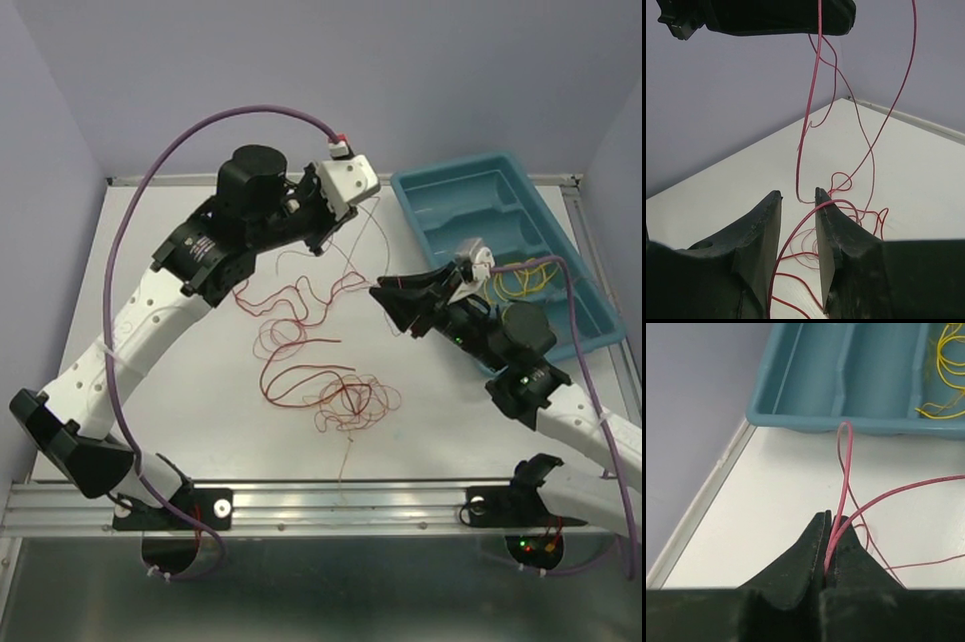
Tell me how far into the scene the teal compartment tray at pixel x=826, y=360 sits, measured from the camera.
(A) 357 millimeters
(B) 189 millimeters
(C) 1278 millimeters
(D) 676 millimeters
D
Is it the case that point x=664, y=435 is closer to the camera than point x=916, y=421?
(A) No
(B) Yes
A
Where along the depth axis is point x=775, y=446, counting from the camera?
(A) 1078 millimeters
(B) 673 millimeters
B
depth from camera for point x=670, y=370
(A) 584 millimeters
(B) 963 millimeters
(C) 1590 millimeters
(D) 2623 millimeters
A
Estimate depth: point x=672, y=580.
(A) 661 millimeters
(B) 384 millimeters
A
